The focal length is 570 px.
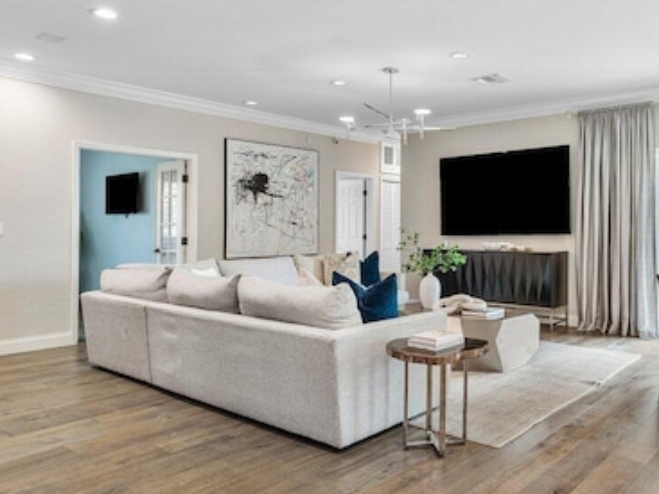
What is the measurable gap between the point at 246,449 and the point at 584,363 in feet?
9.64

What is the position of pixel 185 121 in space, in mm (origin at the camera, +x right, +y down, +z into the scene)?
(-1572, -1422, 6799)

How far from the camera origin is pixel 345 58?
16.2ft

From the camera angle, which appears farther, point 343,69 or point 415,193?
point 415,193

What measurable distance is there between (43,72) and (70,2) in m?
1.93

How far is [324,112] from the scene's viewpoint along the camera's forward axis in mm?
7204

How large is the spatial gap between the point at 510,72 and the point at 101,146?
4102mm

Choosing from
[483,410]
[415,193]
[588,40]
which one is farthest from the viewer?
[415,193]

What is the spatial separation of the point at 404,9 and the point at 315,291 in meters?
2.03

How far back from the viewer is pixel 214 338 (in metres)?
3.65

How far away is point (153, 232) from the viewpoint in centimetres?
753

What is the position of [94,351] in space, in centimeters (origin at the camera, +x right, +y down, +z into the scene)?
(-183, 83, 497)

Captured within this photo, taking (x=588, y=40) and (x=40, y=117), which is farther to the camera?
(x=40, y=117)

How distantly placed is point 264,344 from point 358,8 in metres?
2.27

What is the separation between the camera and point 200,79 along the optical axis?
19.3 feet

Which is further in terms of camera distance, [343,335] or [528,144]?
[528,144]

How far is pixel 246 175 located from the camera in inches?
287

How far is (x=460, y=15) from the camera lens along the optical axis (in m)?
3.81

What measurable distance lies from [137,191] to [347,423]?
556cm

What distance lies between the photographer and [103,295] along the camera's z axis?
15.8ft

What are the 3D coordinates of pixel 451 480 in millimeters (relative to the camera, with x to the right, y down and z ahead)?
(566, 1073, 2580)

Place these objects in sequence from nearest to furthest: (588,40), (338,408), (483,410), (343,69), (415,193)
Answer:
(338,408) < (483,410) < (588,40) < (343,69) < (415,193)

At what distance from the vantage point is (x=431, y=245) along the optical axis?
7792 mm
